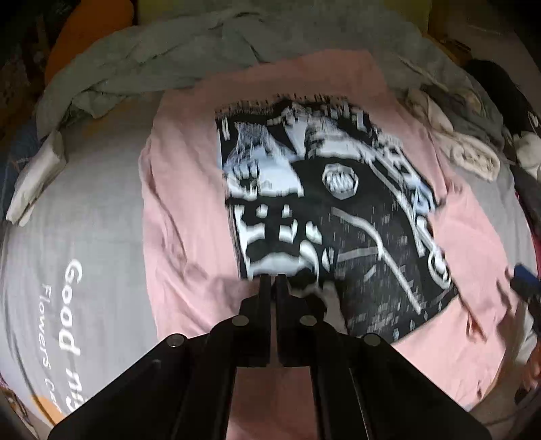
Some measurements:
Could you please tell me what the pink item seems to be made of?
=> Soft fabric
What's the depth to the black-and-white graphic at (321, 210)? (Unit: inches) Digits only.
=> 7.0
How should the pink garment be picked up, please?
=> Gently pinch a fold and lift
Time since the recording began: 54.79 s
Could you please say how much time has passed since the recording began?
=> 54.79 s
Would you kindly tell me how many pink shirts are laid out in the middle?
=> Just one
